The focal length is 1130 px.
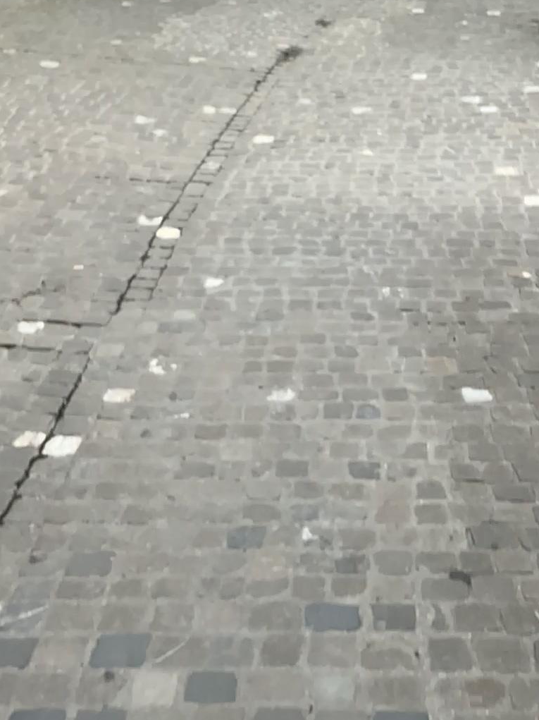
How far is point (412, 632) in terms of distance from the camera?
231 cm

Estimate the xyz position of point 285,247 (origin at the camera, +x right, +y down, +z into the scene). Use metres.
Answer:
(0.07, -0.45, 4.48)

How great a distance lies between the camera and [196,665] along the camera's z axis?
2.24 m

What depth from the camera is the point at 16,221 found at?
476cm

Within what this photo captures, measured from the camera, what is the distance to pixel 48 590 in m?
2.48

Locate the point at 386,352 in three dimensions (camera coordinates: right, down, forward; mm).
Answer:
(374, -23, 3617)

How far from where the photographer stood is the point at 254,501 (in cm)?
281

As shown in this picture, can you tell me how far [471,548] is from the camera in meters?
2.59

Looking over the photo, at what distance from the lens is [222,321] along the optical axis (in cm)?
387

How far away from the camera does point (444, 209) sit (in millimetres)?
4847

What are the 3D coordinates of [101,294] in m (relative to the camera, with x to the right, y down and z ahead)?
(-0.61, -0.24, 4.07)

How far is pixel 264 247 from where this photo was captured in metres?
4.49
